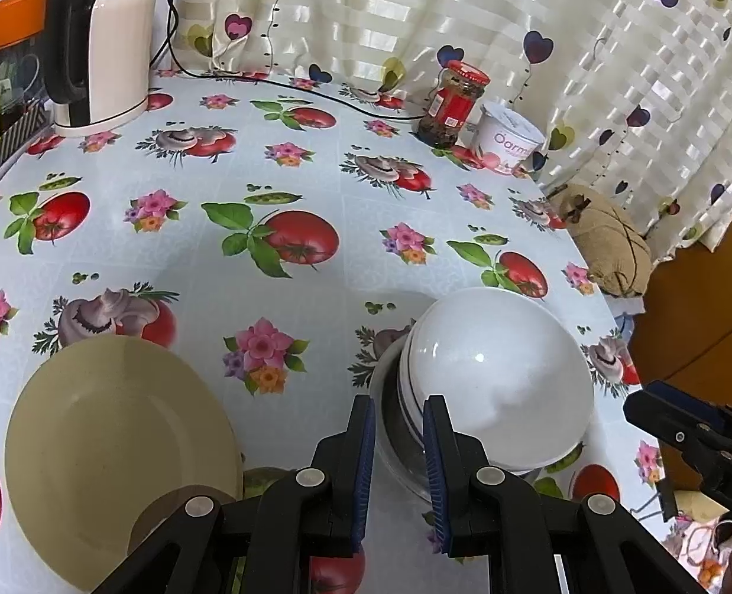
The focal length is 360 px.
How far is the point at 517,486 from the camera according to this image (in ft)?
0.225

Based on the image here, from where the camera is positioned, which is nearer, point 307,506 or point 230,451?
point 307,506

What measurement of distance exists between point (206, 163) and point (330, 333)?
23.5 cm

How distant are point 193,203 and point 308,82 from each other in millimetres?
374

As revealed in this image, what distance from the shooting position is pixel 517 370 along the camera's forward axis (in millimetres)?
199

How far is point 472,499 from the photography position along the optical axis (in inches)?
2.77

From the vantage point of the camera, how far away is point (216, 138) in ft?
1.227

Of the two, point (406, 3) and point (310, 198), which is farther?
point (406, 3)

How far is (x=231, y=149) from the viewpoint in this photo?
368mm

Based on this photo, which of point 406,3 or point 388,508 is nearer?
point 388,508

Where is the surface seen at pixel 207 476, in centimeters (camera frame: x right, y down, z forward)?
(-8.2, 8.9, 15.6)

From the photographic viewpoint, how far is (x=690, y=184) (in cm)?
62.3

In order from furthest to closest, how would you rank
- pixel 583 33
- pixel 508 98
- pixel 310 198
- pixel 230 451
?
pixel 508 98
pixel 583 33
pixel 310 198
pixel 230 451

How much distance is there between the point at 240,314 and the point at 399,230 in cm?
18.2

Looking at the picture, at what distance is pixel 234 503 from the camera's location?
72 millimetres

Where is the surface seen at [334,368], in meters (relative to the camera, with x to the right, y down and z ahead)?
(-0.022, 0.049, 0.248)

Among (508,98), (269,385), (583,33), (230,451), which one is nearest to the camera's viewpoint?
(230,451)

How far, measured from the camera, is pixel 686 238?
68.1 cm

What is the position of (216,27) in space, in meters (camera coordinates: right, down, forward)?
(-0.251, -0.436, 0.430)

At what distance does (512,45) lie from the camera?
49.8 cm

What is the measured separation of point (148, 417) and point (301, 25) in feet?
1.819

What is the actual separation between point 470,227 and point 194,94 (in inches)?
17.28

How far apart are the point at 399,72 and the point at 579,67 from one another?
0.307 m
